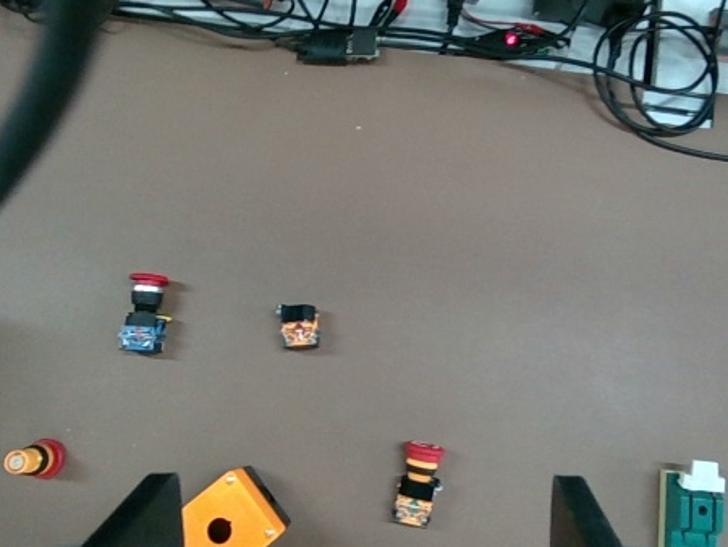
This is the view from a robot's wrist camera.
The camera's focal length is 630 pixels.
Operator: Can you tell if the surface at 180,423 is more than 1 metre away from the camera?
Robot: nope
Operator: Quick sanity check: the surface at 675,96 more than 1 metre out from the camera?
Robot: nope
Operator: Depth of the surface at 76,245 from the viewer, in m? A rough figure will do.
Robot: It's about 0.69 metres away.
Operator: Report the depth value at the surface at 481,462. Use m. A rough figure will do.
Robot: It's about 0.61 metres away.
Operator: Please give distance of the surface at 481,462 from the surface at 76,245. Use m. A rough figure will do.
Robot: It comes to 0.48 metres.
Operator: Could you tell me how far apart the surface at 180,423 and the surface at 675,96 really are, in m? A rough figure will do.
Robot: It comes to 0.63 metres.
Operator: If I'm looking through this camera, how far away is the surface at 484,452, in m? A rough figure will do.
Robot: Its depth is about 0.61 metres.
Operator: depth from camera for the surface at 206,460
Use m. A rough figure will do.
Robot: Looks like 0.63 metres.
